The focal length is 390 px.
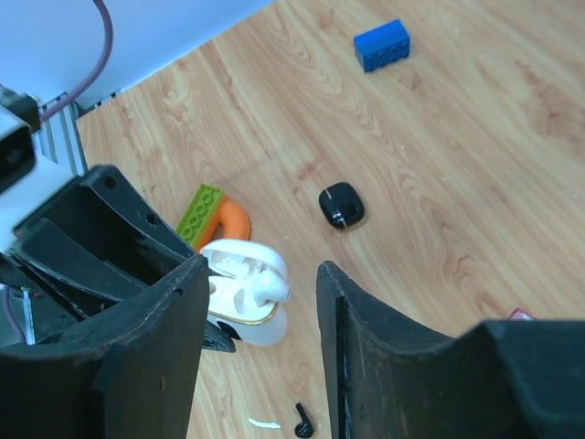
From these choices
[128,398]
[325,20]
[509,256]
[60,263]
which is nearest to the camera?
[128,398]

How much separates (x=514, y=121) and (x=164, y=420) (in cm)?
49.0

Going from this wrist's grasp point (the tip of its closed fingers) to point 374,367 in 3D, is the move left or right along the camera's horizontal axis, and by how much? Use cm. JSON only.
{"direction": "right", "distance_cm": 2.4}

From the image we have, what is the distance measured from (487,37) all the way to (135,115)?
0.517 metres

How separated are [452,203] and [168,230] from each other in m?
0.322

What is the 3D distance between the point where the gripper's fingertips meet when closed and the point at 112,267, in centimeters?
10.5

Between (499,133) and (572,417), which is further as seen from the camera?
(499,133)

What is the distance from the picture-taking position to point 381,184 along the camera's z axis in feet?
1.524

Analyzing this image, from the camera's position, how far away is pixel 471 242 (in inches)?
16.28

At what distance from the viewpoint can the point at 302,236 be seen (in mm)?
461

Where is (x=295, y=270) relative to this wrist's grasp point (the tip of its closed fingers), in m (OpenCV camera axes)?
(0.015, 0.040, 0.297)

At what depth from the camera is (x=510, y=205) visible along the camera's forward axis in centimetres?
42.0

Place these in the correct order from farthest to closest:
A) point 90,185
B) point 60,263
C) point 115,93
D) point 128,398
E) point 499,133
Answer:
point 115,93 → point 499,133 → point 90,185 → point 60,263 → point 128,398

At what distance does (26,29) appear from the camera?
57.4cm

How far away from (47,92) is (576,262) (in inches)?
31.46

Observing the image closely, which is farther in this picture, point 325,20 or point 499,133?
point 325,20

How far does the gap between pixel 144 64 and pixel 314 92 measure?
35.5cm

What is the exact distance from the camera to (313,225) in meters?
0.464

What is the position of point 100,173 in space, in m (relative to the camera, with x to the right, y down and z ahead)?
(-0.111, -0.027, 0.221)

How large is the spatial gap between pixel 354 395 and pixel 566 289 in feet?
1.270

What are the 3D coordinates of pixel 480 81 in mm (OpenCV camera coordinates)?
(231, -170, 488)

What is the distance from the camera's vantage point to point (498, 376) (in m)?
0.034

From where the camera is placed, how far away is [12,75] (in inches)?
24.32

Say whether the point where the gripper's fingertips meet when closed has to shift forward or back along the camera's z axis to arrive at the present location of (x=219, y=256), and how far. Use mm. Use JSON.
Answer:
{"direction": "forward", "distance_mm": 60}

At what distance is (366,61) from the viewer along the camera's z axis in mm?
519

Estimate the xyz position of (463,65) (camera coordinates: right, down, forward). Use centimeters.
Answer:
(21.8, -19.6, 50.4)

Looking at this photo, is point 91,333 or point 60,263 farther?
point 60,263
